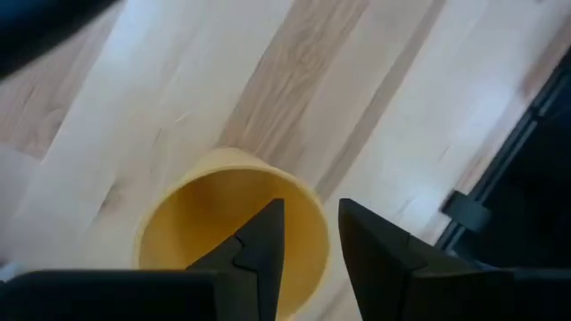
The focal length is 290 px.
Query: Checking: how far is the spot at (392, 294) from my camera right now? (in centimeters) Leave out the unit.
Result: 7
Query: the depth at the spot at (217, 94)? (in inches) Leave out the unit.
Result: 8
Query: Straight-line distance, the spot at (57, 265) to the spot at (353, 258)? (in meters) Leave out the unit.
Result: 0.22
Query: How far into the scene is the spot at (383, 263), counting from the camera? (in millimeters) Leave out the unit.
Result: 70
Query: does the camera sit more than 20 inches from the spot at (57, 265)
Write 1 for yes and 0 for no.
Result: 0
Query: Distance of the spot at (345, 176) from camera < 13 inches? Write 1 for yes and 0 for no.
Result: 1
